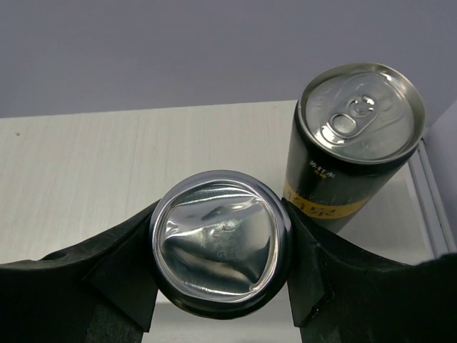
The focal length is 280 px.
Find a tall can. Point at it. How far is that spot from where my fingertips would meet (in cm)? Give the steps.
Where the fingertips would meet: at (224, 205), depth ≈ 14.9 cm
Tall can: at (359, 124), depth ≈ 11.1 cm
Forward = object depth − fingertip depth = 11.1 − 14.9 = -3.8 cm
Right of the fingertips ≈ 5.5 cm
Down from the fingertips ≈ -3.6 cm
Total distance = √(forward² + right² + down²) = √((-3.8)² + 5.5² + (-3.6)²) = 7.6 cm
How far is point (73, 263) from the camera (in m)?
0.06
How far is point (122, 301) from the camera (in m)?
0.08
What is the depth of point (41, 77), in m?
0.56
